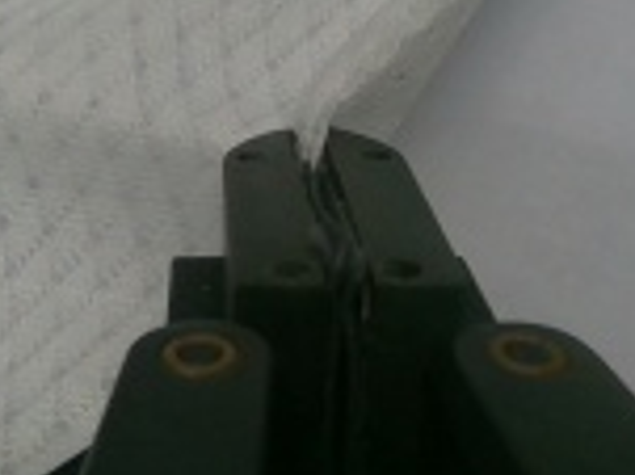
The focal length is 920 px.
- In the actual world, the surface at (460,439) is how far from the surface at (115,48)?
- around 9.1 centimeters
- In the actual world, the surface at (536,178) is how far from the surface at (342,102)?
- around 3.8 centimeters
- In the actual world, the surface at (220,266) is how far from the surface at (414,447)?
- around 2.6 centimeters
